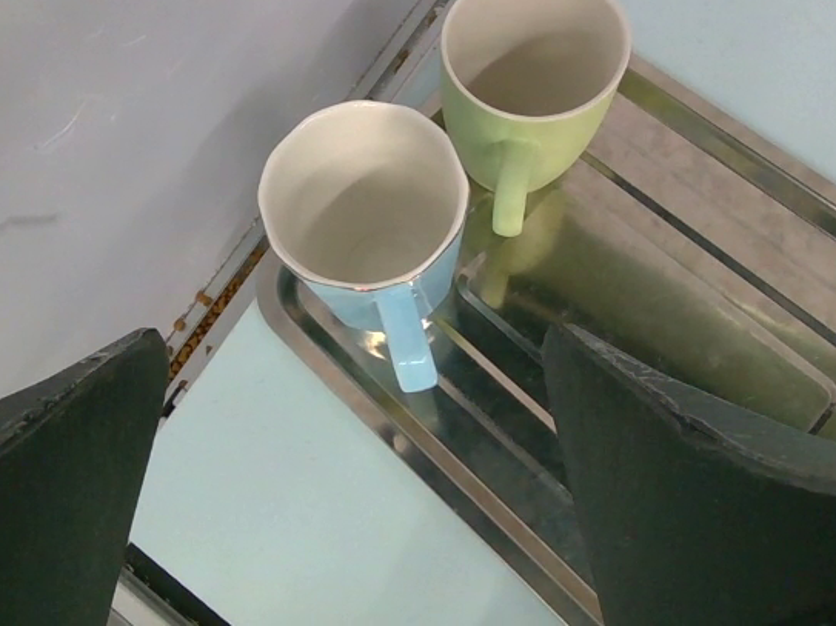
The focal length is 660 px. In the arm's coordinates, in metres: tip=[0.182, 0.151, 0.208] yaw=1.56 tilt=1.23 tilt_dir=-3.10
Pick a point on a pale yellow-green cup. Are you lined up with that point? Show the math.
Pale yellow-green cup: pixel (538, 29)
Going straight down, the gripper lands at: (410, 434)
Gap right in the image ≈ 0.074 m
Gap up in the image ≈ 0.185 m
Image right, in the arm's axes = (cos(yaw), sin(yaw)) = (cos(1.56), sin(1.56)) = (0.011, 1.000)
Image up, in the arm's axes = (-sin(yaw), cos(yaw)) = (-1.000, 0.011)
Move = gap right × image right + gap up × image up = 0.074 × (0.011, 1.000) + 0.185 × (-1.000, 0.011) = (-0.184, 0.076) m
Target = tip + move = (0.182, 0.151) + (-0.184, 0.076) = (-0.002, 0.227) m
Distance to move = √((-0.184)² + 0.076²) = 0.199 m
Lined up (within 0.02 m)? 0.199 ≥ 0.02, so no
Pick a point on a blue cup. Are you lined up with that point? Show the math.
Blue cup: pixel (365, 179)
Going straight down, the gripper lands at: (410, 434)
Gap right in the image ≈ -0.013 m
Gap up in the image ≈ 0.114 m
Image right, in the arm's axes = (cos(yaw), sin(yaw)) = (cos(1.56), sin(1.56)) = (0.011, 1.000)
Image up, in the arm's axes = (-sin(yaw), cos(yaw)) = (-1.000, 0.011)
Move = gap right × image right + gap up × image up = -0.013 × (0.011, 1.000) + 0.114 × (-1.000, 0.011) = (-0.114, -0.012) m
Target = tip + move = (0.182, 0.151) + (-0.114, -0.012) = (0.068, 0.139) m
Distance to move = √((-0.114)² + (-0.012)²) = 0.115 m
Lined up (within 0.02 m)? 0.115 ≥ 0.02, so no
